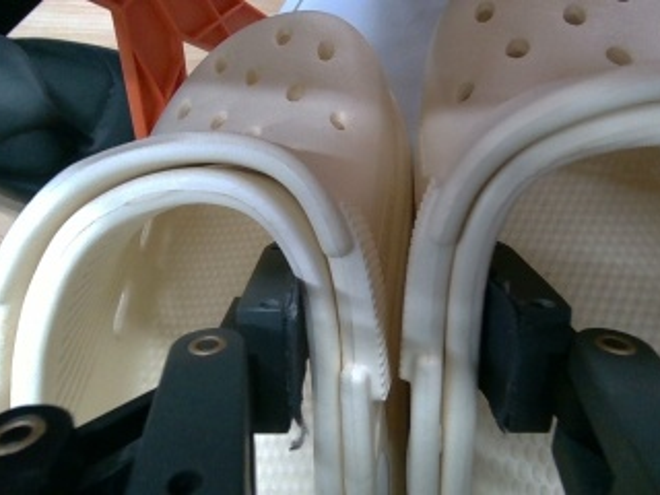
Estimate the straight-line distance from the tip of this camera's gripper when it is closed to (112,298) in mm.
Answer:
89

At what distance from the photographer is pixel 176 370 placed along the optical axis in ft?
0.222

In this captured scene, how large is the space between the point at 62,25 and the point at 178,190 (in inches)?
14.63

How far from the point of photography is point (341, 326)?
0.282ft

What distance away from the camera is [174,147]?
0.284ft

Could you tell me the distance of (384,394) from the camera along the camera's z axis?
8.6 centimetres

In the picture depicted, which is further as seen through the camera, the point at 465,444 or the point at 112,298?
the point at 112,298

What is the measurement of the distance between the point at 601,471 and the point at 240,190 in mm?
74

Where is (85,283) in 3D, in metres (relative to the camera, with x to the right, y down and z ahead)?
(-0.060, 0.009, 0.113)

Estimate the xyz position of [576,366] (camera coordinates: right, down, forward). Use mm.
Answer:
(38, 18, 67)

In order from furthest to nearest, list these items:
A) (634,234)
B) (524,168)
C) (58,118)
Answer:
(58,118) → (634,234) → (524,168)

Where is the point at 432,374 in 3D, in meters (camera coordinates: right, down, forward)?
(0.019, 0.024, 0.084)

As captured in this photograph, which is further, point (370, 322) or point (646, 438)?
point (370, 322)

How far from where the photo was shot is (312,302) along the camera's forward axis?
0.085 metres

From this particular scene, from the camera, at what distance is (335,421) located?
8.9 cm

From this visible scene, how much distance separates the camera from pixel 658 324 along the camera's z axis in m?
0.108

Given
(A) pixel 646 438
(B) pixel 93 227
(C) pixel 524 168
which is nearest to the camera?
(A) pixel 646 438

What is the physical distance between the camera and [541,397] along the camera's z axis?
0.245 ft

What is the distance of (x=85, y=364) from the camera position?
131 millimetres

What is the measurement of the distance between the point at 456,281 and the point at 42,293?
0.286 ft

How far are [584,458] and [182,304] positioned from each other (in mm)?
140

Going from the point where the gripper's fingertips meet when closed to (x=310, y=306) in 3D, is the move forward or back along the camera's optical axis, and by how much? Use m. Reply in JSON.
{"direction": "back", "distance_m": 0.026}

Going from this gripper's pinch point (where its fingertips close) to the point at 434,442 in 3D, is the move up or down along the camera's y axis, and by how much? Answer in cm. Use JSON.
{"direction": "down", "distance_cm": 3.2}

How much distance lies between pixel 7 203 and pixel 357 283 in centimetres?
27.4

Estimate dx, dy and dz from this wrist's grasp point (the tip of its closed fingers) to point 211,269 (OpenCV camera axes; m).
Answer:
(-0.058, 0.002, 0.059)

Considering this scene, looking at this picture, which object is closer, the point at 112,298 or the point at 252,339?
the point at 252,339

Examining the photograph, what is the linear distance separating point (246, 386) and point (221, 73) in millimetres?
125
